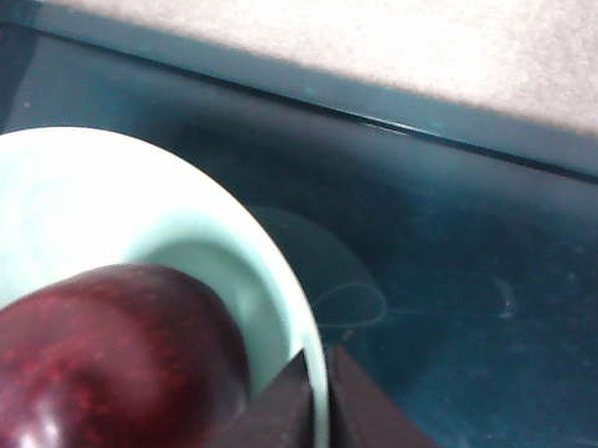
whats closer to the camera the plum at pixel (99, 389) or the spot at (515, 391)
the plum at pixel (99, 389)
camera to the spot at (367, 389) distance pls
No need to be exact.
4 inches
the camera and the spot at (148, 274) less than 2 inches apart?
nope
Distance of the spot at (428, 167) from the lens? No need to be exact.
6 inches
